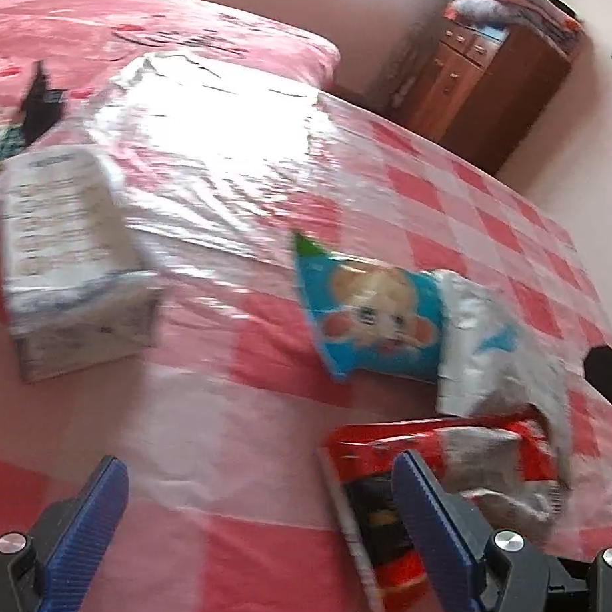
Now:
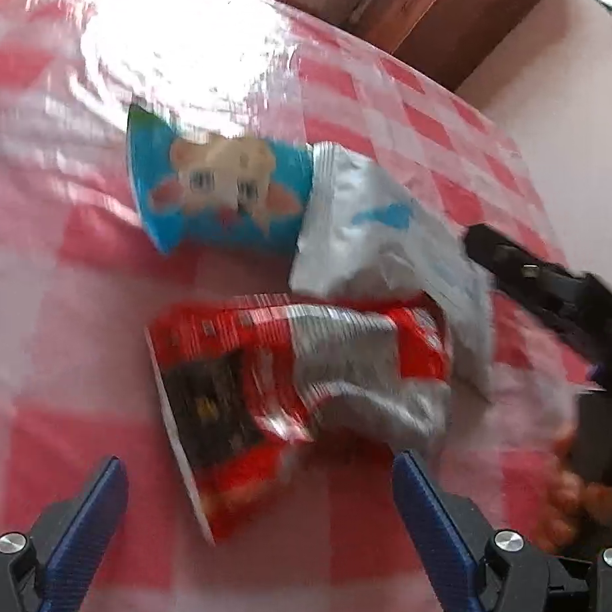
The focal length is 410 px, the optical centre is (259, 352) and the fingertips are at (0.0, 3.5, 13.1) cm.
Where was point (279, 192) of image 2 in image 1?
[423, 324]
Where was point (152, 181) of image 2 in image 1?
[323, 311]
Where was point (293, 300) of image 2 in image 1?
[444, 423]
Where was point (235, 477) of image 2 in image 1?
[403, 573]
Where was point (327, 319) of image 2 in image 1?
[470, 436]
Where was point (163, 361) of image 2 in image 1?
[343, 475]
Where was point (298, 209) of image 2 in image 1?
[436, 338]
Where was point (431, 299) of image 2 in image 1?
[538, 411]
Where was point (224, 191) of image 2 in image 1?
[385, 324]
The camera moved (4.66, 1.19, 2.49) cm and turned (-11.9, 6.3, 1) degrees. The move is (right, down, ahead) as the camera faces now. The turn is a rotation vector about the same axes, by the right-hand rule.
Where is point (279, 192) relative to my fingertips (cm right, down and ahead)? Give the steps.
Same point in image 1: (423, 324)
Lens distortion: too large to triangulate
Depth by eye ≈ 15.7 cm
Right of the camera ≈ 0.8 cm
Down from the camera ≈ -6.5 cm
From the fingertips = (right, down, depth) - fingertips = (0.8, -6.5, 15.7) - (0.0, 3.5, 13.1) = (0.8, -10.0, 2.6) cm
Between the fingers? no
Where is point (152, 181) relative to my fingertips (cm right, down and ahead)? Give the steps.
Same point in image 1: (323, 311)
Lens distortion: too large to triangulate
Depth by eye ≈ 13.9 cm
Right of the camera ≈ -4.0 cm
Down from the camera ≈ -6.3 cm
From the fingertips = (right, down, depth) - fingertips = (-4.0, -6.3, 13.9) - (0.0, 3.5, 13.1) = (-4.0, -9.8, 0.8) cm
Between the fingers? no
